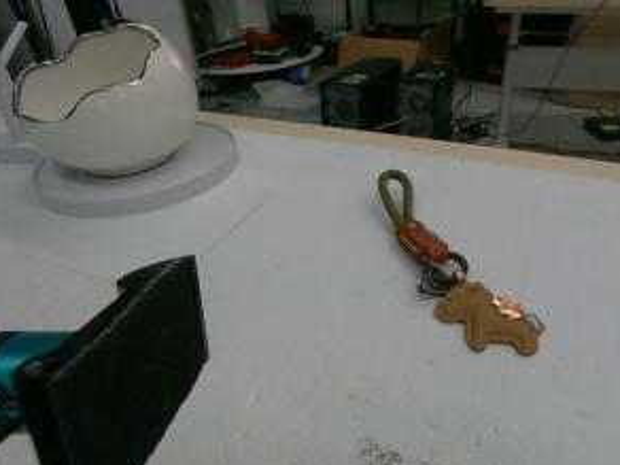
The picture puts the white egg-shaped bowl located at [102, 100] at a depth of 31.9 cm.
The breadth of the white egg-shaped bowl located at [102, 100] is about 13.0 cm.
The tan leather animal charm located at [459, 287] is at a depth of 27.0 cm.
